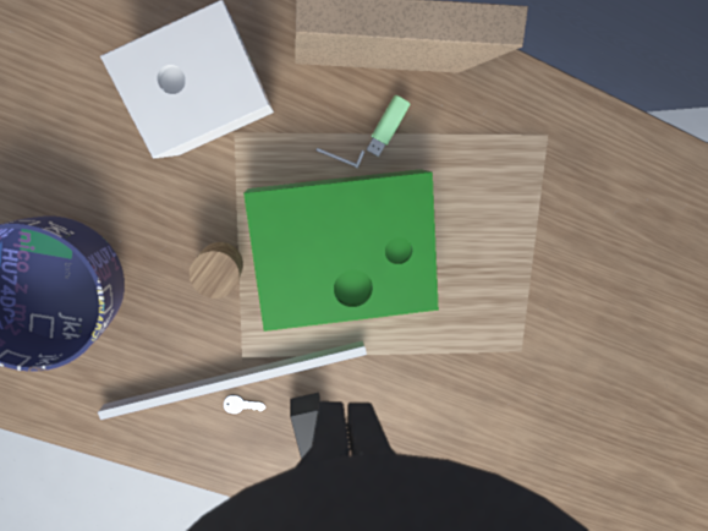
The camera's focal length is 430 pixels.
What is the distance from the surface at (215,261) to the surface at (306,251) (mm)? About 76mm
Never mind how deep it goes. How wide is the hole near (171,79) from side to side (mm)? About 19mm
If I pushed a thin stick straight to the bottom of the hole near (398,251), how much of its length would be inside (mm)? About 5mm
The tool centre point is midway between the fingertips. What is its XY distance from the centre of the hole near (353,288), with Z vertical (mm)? About 49mm
